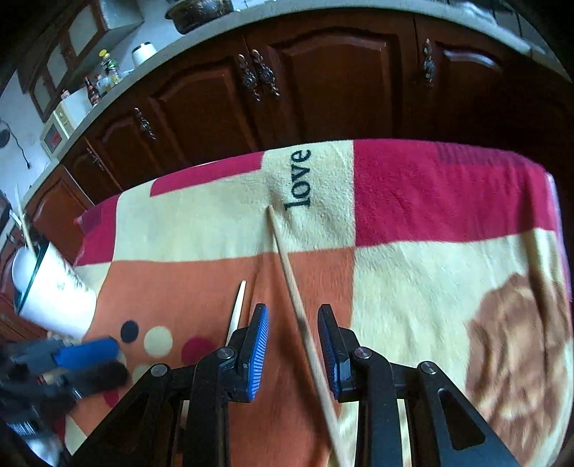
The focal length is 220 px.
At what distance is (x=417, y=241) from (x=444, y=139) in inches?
21.34

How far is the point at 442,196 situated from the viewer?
149 millimetres

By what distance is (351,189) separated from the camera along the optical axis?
171mm

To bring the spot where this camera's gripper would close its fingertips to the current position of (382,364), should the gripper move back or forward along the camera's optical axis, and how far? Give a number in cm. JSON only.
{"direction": "back", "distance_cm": 5.9}

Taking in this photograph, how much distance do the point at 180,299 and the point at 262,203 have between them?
0.394ft

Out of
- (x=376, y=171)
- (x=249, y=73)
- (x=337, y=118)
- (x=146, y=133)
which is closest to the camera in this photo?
(x=376, y=171)

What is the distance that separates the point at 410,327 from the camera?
130 millimetres

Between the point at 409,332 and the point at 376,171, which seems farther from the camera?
the point at 376,171

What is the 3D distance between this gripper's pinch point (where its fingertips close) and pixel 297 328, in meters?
0.027

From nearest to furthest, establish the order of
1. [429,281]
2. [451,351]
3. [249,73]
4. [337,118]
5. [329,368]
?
1. [329,368]
2. [451,351]
3. [429,281]
4. [249,73]
5. [337,118]

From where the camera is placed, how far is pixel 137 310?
0.646 ft

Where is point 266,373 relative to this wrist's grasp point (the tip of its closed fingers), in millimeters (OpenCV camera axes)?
(-17, 45, 9)

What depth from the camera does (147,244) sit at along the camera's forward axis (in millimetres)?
240

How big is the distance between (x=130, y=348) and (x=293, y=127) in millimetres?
599

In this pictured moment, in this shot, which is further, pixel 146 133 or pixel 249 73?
pixel 146 133

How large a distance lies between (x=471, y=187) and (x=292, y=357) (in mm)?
205

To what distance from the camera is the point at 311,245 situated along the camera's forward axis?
181mm

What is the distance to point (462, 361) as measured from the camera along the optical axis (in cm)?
10.3

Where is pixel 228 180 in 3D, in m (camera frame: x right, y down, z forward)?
(-0.060, -0.074, 0.205)

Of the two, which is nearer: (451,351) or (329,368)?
(329,368)

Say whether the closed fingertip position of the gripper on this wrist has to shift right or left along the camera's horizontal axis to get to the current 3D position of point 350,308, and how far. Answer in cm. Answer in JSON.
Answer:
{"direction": "right", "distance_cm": 4.2}

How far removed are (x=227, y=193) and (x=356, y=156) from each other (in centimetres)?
12.6

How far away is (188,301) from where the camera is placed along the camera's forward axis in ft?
0.613

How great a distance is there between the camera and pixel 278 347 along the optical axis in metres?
0.147

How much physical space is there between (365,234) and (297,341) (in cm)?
9.5

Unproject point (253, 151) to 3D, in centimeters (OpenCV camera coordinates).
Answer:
(-11.0, -31.4, 61.5)

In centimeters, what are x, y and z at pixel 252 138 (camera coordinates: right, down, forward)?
(-10.8, -34.0, 57.4)
